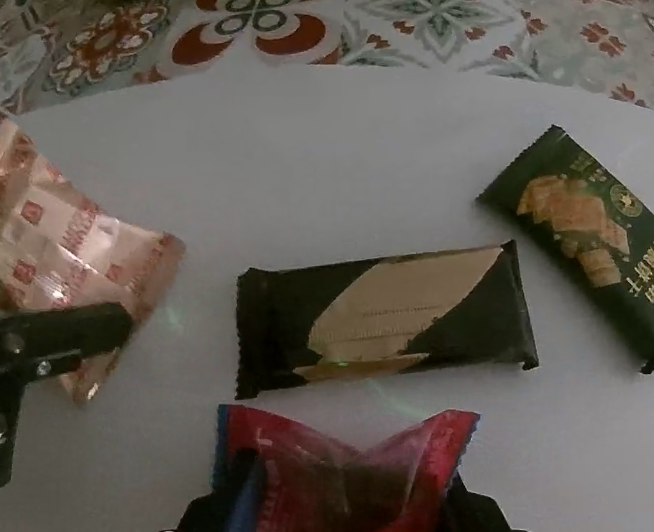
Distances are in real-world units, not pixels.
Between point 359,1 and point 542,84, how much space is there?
0.323 ft

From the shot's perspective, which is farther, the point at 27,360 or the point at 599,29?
the point at 599,29

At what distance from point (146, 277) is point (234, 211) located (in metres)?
0.04

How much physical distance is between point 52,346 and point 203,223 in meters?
0.07

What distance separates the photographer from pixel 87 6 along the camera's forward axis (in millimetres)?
238

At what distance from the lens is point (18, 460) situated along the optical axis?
0.418 ft

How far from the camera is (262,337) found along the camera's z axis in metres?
0.13

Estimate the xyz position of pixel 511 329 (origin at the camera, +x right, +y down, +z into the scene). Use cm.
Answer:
(5.3, 1.7, 11.8)

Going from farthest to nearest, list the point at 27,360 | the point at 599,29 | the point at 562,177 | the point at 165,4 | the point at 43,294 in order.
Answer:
1. the point at 165,4
2. the point at 599,29
3. the point at 562,177
4. the point at 43,294
5. the point at 27,360

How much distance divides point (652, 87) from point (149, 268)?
0.792 feet

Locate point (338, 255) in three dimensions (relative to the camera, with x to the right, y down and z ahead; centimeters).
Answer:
(0.4, -0.3, 14.5)

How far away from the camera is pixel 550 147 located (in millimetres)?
149

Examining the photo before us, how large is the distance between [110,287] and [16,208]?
0.04 meters

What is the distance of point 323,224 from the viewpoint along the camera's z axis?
0.15 m

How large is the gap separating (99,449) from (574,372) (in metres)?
0.16

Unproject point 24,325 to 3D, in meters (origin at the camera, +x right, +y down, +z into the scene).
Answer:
(-0.080, 0.012, 0.097)

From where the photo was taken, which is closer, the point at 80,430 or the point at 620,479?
the point at 620,479

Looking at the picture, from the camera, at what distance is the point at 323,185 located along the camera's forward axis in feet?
0.51

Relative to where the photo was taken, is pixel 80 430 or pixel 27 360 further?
pixel 80 430

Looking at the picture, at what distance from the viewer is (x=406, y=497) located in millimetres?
89

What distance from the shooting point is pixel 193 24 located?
0.671ft

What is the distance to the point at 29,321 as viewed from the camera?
0.10 m

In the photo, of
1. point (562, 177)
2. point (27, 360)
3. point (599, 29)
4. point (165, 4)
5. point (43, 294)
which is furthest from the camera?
point (165, 4)
